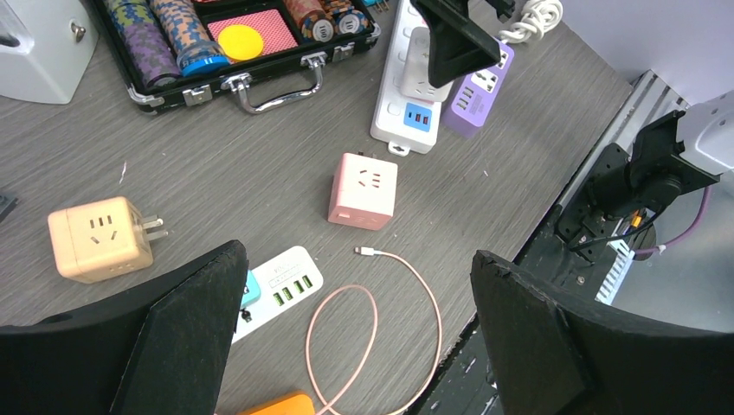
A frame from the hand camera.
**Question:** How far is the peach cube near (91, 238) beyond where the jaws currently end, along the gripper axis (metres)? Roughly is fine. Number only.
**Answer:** 0.09

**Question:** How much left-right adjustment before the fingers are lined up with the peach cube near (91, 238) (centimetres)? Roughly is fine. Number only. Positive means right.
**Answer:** -22

